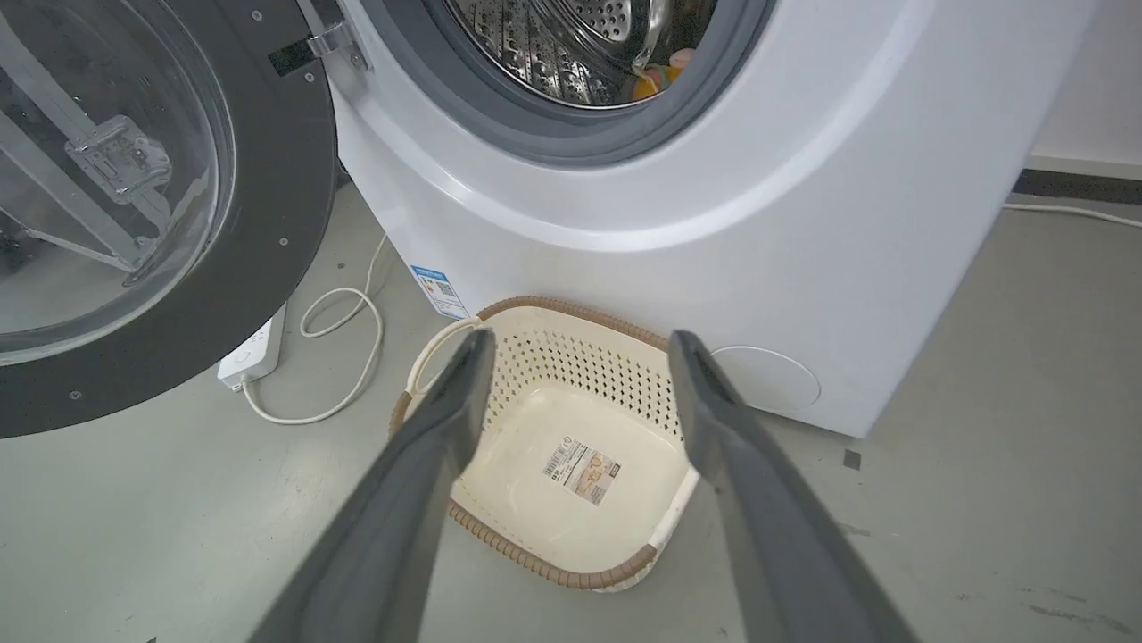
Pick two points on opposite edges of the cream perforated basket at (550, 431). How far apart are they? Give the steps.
Real size ≈ 25.2 cm
Edge pixels: (493, 547), (608, 316)
Size in pixels = √((608 - 493)² + (547 - 316)²) = 258 px
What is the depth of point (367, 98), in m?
0.44
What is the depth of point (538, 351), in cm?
57.3
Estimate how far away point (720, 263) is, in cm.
36.5
